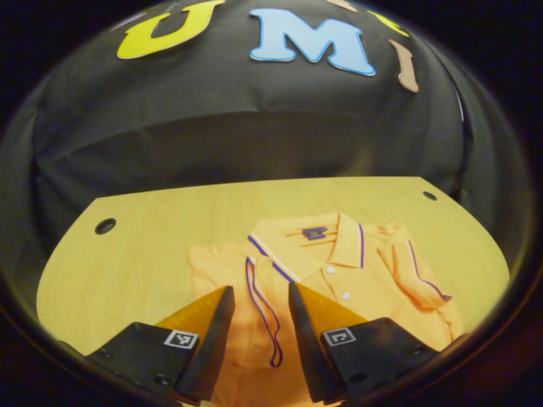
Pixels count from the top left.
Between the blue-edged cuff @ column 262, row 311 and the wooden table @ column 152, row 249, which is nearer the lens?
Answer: the blue-edged cuff
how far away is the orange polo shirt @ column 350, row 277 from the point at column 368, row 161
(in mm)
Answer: 417 millimetres
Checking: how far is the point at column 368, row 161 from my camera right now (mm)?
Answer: 470 millimetres
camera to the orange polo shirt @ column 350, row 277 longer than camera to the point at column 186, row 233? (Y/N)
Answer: N
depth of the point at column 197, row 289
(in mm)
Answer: 169 millimetres
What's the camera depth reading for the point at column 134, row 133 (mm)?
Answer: 327 millimetres
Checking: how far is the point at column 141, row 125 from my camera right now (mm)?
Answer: 320 millimetres
